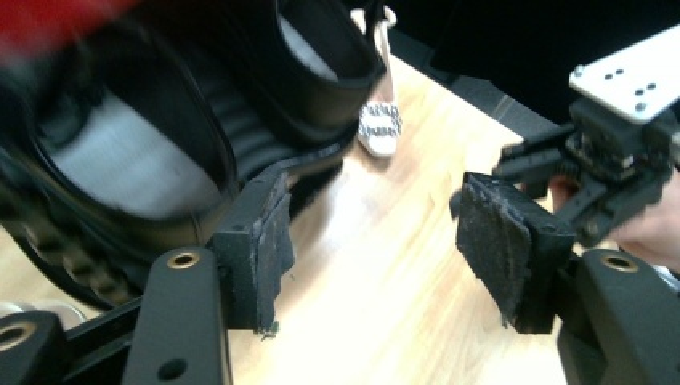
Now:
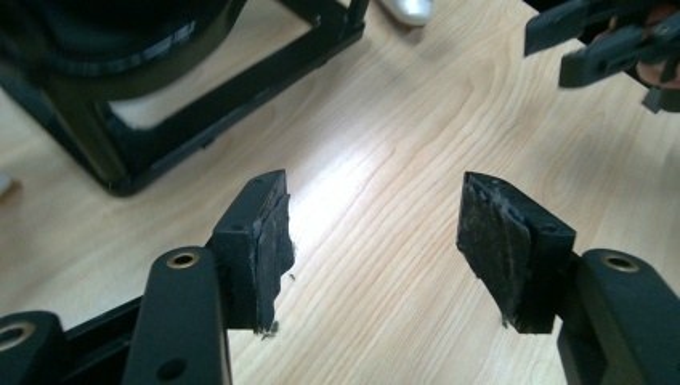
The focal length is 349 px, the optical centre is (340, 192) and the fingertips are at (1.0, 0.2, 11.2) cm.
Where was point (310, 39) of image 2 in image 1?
[300, 187]
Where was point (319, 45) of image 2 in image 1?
[307, 189]
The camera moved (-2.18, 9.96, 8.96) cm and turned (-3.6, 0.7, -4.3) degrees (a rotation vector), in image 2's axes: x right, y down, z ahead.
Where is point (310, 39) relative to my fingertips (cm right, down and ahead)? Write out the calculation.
Same point in image 1: (300, 187)
Lens distortion: small
With the camera's turn undone = (300, 187) rotated by (3.6, -0.7, 4.3) degrees = (297, 162)
Disparity in y = 162 - 39 = 123 px
Pixels from centre = 162 - 192 = -30 px
Depth = (focal length * move down - pixels from centre * move ahead) / disparity = (349 * 9.96 - (-30) * 8.96) / 123 = (3476.04 - (-268.8)) / 123 = 3744.84 / 123 = 30.4 cm
Right of the camera = (x - centre x) * depth / focal length = (310 - 340) * 30.4 / 349 = -2.6 cm
Down from the camera = (y - centre y) * depth / focal length = (39 - 192) * 30.4 / 349 = -13.3 cm
From the fingertips = (right, down, depth) - fingertips = (-2.6, -13.3, 30.4) - (1.0, 0.2, 11.2) = (-3.6, -13.5, 19.2) cm
Between the fingers? no
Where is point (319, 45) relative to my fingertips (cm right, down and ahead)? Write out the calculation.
Same point in image 1: (307, 189)
Lens distortion: small
With the camera's turn undone = (307, 189) rotated by (3.6, -0.7, 4.3) degrees = (304, 164)
Disparity in y = 164 - 45 = 119 px
Pixels from centre = 164 - 192 = -28 px
Depth = (focal length * move down - pixels from centre * move ahead) / disparity = (349 * 9.96 - (-28) * 8.96) / 119 = (3476.04 - (-250.88)) / 119 = 3726.92 / 119 = 31.3 cm
Right of the camera = (x - centre x) * depth / focal length = (319 - 340) * 31.3 / 349 = -1.9 cm
Down from the camera = (y - centre y) * depth / focal length = (45 - 192) * 31.3 / 349 = -13.2 cm
From the fingertips = (right, down, depth) - fingertips = (-1.9, -13.2, 31.3) - (1.0, 0.2, 11.2) = (-2.9, -13.4, 20.1) cm
Between the fingers? no
